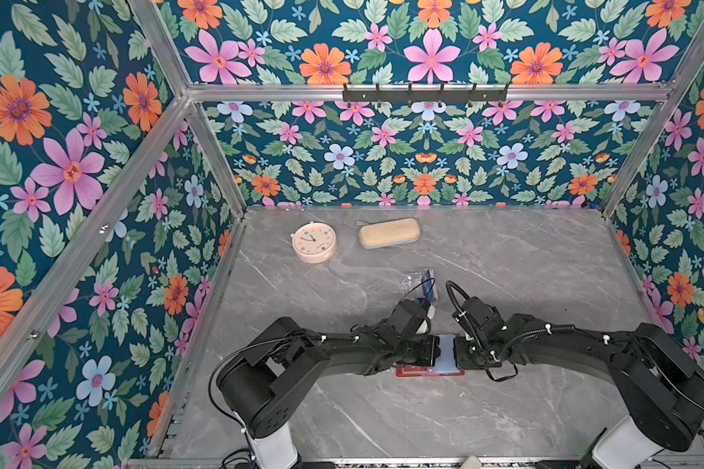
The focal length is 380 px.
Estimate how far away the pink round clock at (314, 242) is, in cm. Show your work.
Actual size ≈ 12.8 cm
Edges: (292, 242), (336, 242)
Size in pixels = 336 - 292 = 44 px
Depth = focal length * actual size / size in pixels = 380 * 12.8 / 44 = 110.5 cm
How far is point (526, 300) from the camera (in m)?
1.021
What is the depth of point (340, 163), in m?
1.147
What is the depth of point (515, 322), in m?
0.677
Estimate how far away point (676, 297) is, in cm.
97.3
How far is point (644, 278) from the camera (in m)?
1.102
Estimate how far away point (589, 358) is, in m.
0.530
